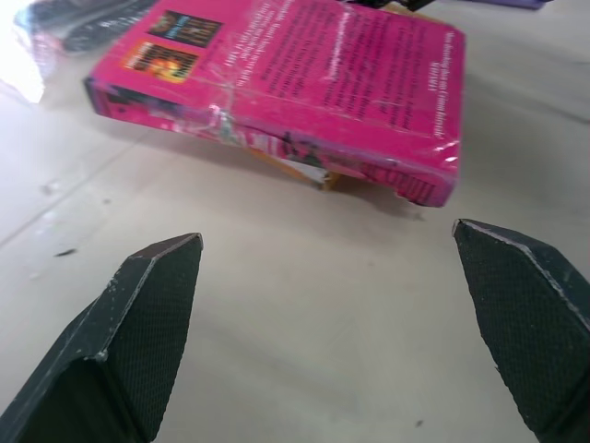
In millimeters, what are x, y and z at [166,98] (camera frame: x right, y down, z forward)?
(-61, -60, 173)

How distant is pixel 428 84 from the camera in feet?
0.60

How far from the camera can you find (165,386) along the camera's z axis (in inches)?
2.90

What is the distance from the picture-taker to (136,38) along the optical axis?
195 mm

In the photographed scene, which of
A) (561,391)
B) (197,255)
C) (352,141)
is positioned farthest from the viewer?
(352,141)

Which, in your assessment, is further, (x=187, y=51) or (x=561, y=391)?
(x=187, y=51)

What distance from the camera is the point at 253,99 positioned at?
6.85 inches

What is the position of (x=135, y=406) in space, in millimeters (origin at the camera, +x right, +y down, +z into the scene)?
(-28, 32, 62)

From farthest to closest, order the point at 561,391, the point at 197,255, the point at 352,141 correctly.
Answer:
1. the point at 352,141
2. the point at 197,255
3. the point at 561,391

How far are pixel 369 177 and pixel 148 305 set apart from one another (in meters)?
0.12

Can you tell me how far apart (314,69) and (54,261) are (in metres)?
0.16

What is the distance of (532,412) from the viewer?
0.224 ft

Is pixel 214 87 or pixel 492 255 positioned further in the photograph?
pixel 214 87

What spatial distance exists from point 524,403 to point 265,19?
210mm

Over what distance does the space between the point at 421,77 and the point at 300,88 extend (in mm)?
63

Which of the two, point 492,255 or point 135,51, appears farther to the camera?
point 135,51

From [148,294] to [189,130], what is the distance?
0.416 ft

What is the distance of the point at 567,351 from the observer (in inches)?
2.38

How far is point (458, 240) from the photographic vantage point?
100 millimetres

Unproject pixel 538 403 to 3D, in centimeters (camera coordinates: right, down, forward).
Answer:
(4.6, 3.4, 6.7)

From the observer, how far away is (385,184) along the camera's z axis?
16.8 cm

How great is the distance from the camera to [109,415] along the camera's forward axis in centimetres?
6.0

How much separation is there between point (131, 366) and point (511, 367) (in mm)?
75
